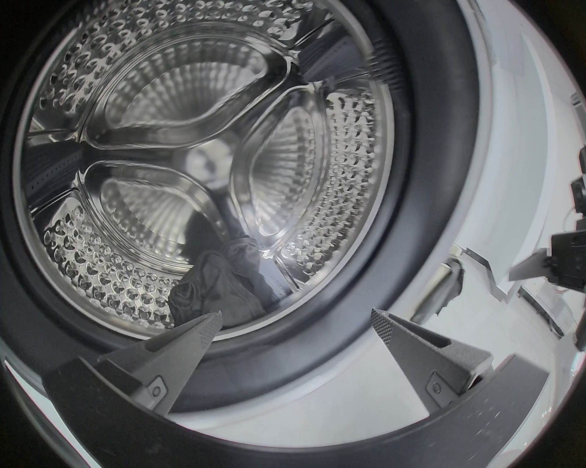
| distance the dimpled steel drum at (182, 153) to pixel (245, 196) | 14.1 cm |
| real distance pixel (333, 168) to pixel (408, 298) | 29.3 cm |
| farther object (pixel (333, 168) | the dimpled steel drum at (182, 153)) | pixel (333, 168) |
| Euclidean pixel (297, 125)–pixel (202, 207) | 25.7 cm |
| distance from camera to pixel (410, 173) | 10.9 cm |
